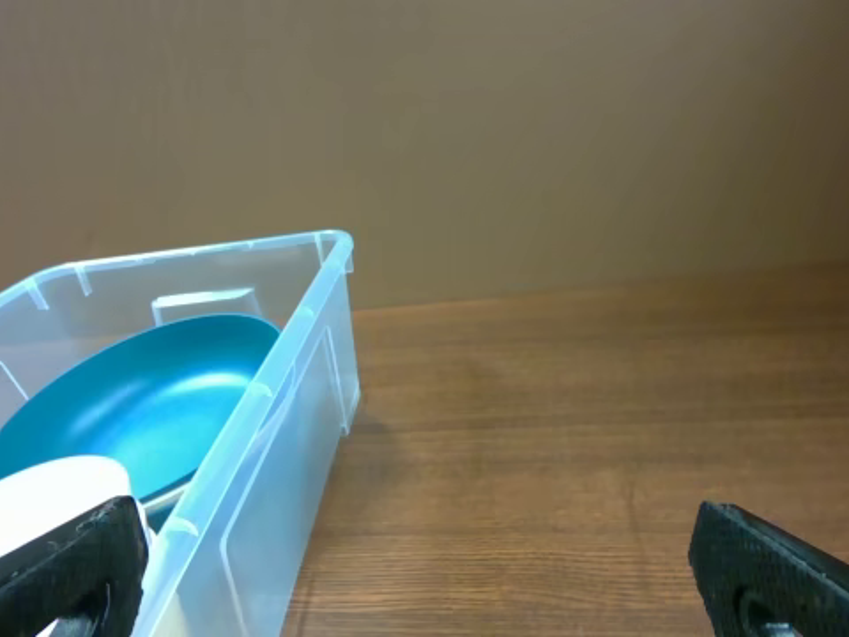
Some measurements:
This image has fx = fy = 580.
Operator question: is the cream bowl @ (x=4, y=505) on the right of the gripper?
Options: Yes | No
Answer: No
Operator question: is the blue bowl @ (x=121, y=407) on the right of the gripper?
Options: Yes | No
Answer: No
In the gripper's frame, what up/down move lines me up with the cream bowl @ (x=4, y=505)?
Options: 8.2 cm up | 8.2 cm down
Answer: 8.2 cm down
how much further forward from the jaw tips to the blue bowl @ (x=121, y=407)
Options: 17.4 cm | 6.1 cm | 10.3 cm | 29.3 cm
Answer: 29.3 cm
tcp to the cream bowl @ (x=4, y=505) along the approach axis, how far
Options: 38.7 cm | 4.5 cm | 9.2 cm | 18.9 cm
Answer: 9.2 cm
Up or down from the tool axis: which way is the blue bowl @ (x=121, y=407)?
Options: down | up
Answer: down
